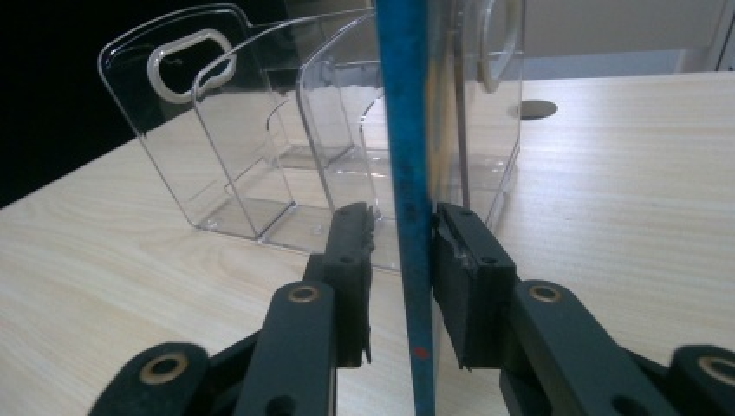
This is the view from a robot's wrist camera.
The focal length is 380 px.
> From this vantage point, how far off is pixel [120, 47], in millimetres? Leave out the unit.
247
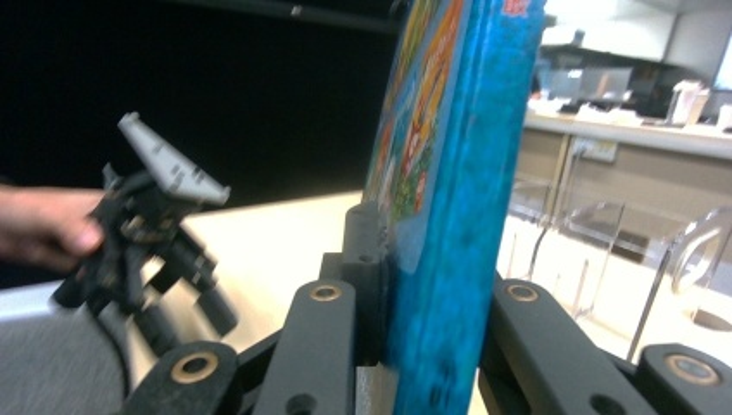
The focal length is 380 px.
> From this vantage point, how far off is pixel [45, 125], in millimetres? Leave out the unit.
1003
